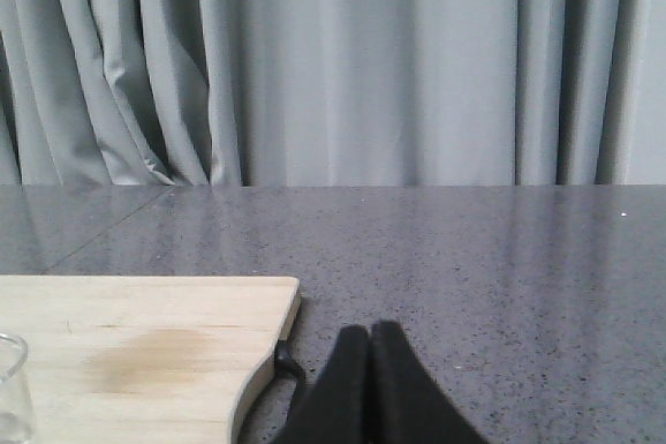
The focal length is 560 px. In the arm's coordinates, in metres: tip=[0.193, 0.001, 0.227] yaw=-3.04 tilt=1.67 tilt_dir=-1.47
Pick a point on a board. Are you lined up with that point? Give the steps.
Board: pixel (146, 370)
Where the gripper would land if lowered straight down: below the picture
Gap right in the picture ≈ -0.117 m
Gap up in the picture ≈ 0.154 m
Picture right, in the arm's axes = (cos(yaw), sin(yaw)) = (cos(-3.04), sin(-3.04)) = (-0.995, -0.101)
Picture up, in the arm's axes = (-sin(yaw), cos(yaw)) = (0.101, -0.995)
Move = gap right × picture right + gap up × picture up = -0.117 × (-0.995, -0.101) + 0.154 × (0.101, -0.995) = (0.132, -0.141) m
Goal = tip + move = (0.193, 0.001) + (0.132, -0.141) = (0.325, -0.140) m
Length of the move = √(0.132² + (-0.141)²) = 0.193 m
Lined up (within 0.02 m)? 0.193 ≥ 0.02, so no
